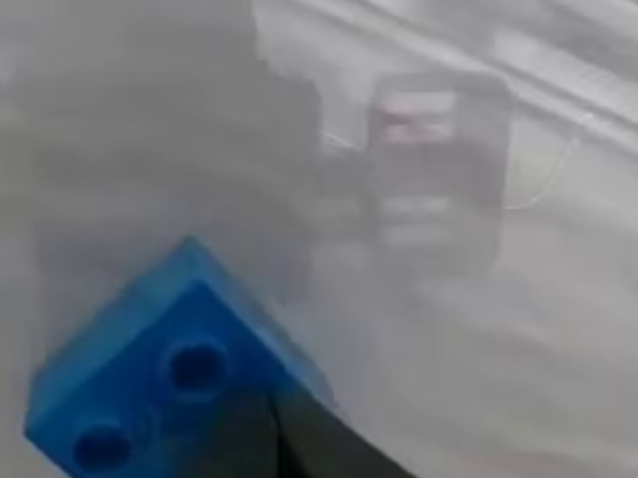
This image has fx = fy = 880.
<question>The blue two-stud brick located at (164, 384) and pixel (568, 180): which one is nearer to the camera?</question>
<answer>the blue two-stud brick located at (164, 384)</answer>
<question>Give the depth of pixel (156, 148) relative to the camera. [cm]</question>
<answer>roughly 12.6cm</answer>
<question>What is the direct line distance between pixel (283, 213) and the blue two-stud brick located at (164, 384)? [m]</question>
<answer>roughly 0.033m</answer>
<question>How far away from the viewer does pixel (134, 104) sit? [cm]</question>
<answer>roughly 12.4cm</answer>
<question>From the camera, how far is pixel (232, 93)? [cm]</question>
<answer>roughly 12.6cm</answer>
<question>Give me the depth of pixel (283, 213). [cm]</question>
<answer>roughly 13.2cm</answer>
